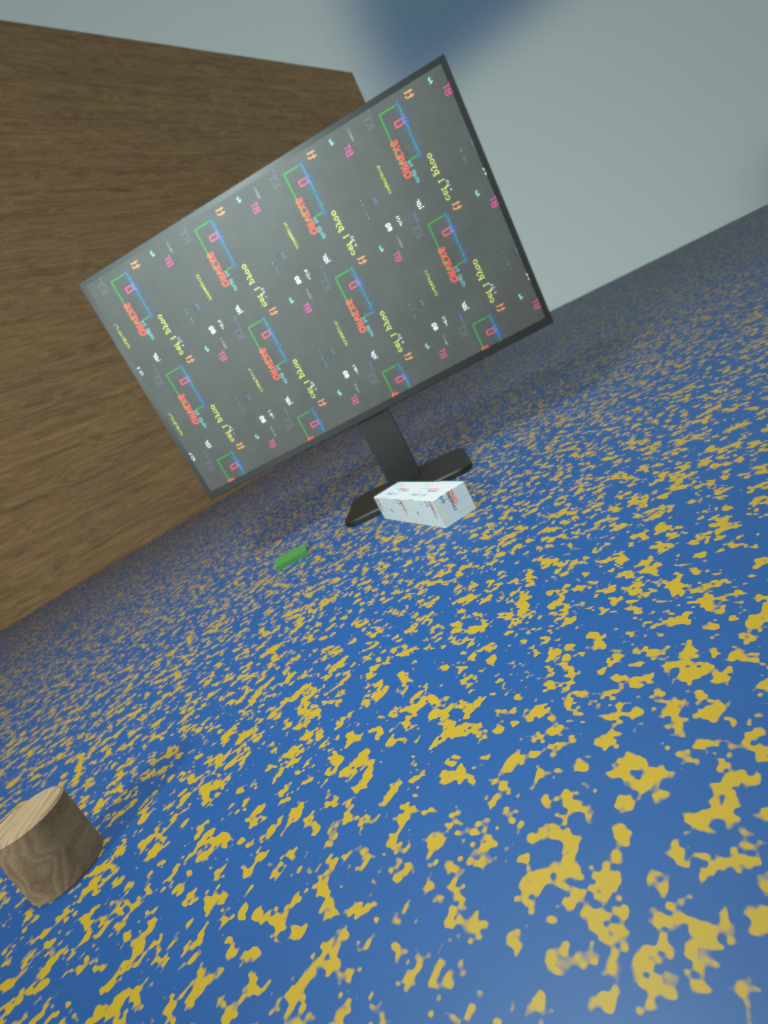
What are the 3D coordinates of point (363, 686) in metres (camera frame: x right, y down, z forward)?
(-0.014, 0.122, 0.371)

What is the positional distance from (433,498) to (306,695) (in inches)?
10.76

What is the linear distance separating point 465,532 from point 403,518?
0.158 metres

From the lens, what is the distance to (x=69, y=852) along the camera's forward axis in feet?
1.059

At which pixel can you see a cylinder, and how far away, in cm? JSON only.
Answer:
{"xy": [48, 845], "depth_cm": 31.6}

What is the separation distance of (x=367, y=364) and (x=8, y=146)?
280.7 centimetres

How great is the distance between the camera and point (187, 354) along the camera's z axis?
2.740 feet

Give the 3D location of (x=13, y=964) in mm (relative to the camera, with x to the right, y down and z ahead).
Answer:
(-199, 243, 284)

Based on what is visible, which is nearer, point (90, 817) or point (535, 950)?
point (535, 950)

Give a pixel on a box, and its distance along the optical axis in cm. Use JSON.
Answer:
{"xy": [426, 503], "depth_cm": 60.6}

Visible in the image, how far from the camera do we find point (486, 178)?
74.9 centimetres

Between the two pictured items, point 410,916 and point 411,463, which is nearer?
point 410,916

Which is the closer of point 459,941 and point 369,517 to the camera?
point 459,941

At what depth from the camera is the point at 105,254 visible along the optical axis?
2700 millimetres

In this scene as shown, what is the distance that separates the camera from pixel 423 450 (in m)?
1.154

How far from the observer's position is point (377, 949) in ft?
0.641

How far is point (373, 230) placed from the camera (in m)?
0.774

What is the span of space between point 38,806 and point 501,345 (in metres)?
0.760

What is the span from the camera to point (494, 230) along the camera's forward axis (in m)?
0.767
